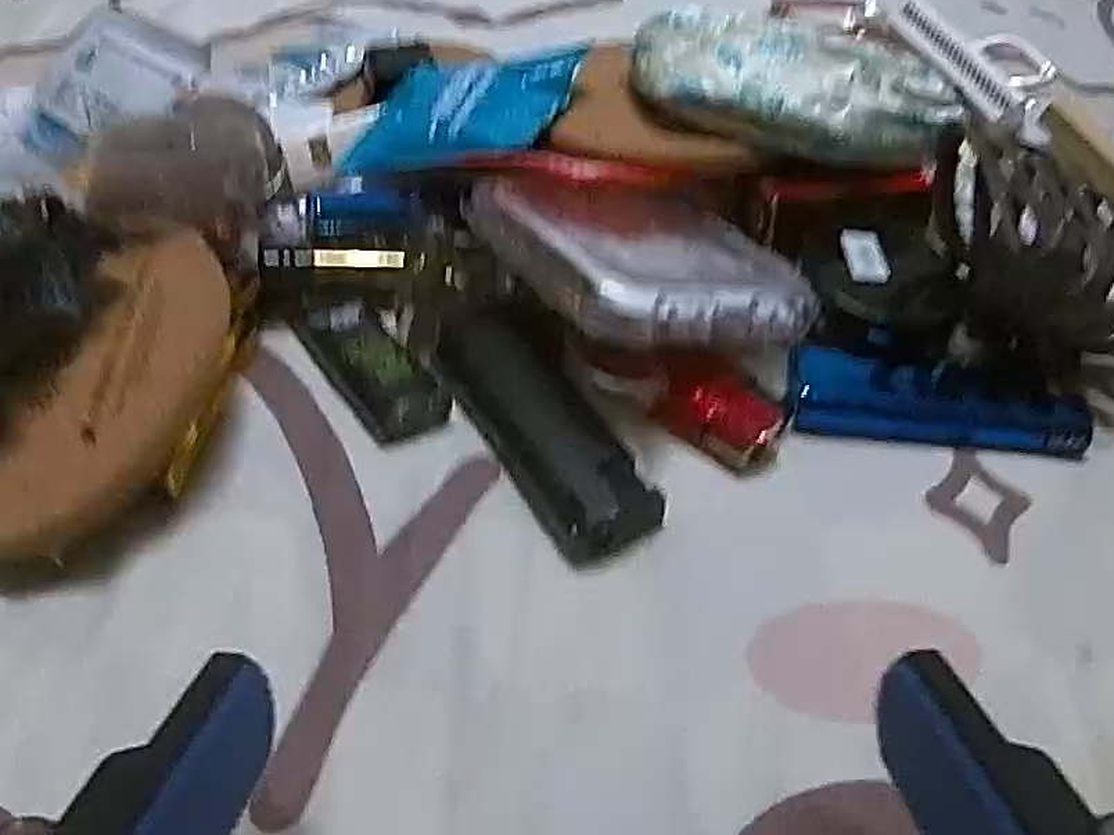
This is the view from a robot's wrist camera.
- Which is horizontally closer to the image's left edge, the black bar at pixel (550,441) or the blue bar at pixel (938,416)?
- the black bar
- To grab the brown cork coaster at pixel (79,413), should the gripper move toward the right or left side of the image?
- left
